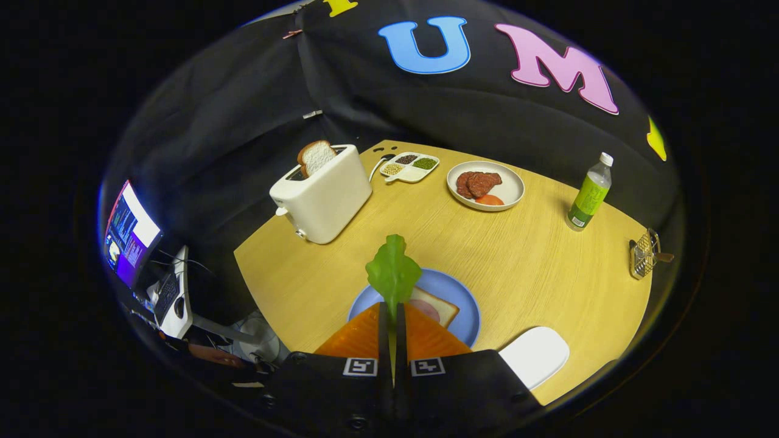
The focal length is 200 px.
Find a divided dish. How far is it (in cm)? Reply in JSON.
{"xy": [409, 167], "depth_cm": 58.4}
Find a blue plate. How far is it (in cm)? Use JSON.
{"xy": [453, 292], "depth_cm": 29.1}
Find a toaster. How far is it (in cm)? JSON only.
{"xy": [322, 193], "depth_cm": 36.3}
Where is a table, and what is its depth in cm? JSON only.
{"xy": [535, 267], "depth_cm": 30.0}
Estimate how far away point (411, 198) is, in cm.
50.0
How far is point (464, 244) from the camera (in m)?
0.375
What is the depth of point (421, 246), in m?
0.390
